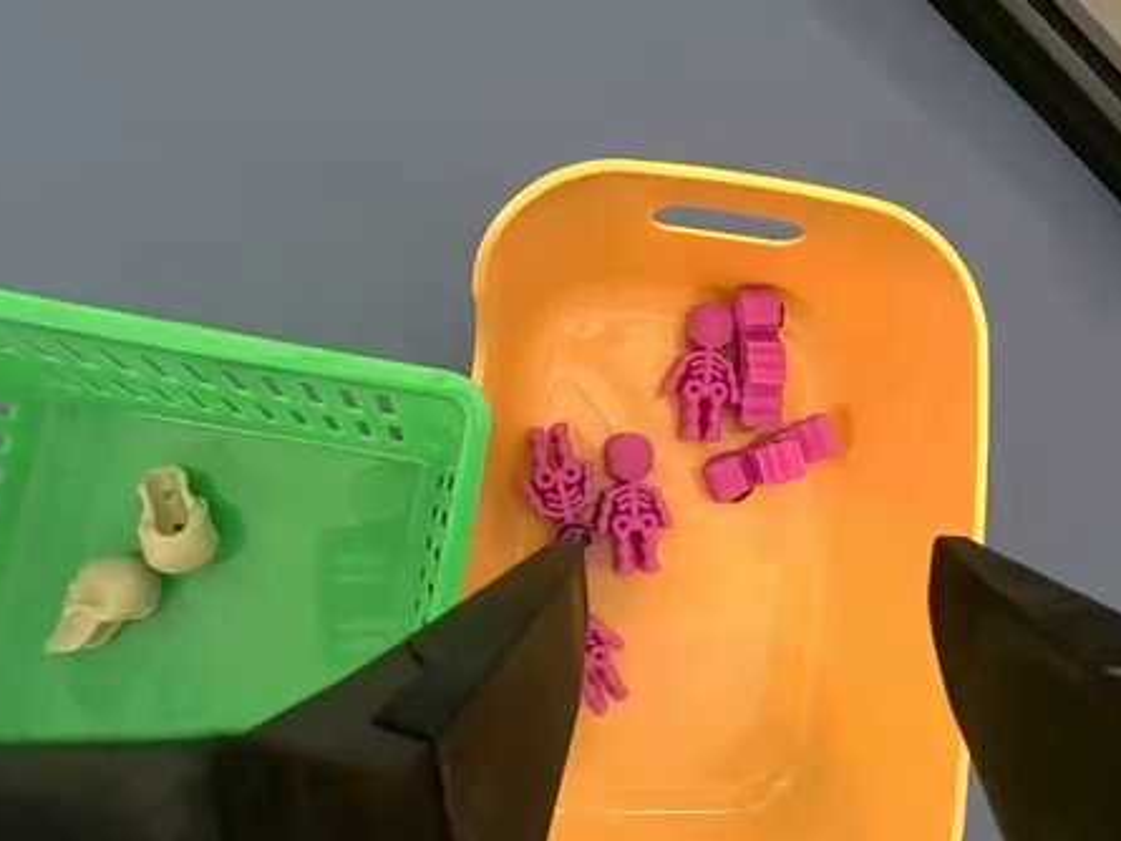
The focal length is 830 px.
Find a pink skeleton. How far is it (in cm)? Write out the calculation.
Location: (631, 512)
Edge pixels: (633, 434), (633, 570)
Apparent size = 570 - 434 = 136 px
Physical size ≈ 3.3 cm
Distance from the camera = focal length × physical size / apparent size = 830 × 3.3 / 136 = 20.1 cm
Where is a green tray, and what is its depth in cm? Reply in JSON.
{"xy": [49, 399], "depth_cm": 17.7}
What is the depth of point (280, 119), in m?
0.20
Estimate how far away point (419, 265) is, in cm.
20.2
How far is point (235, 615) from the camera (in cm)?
18.7
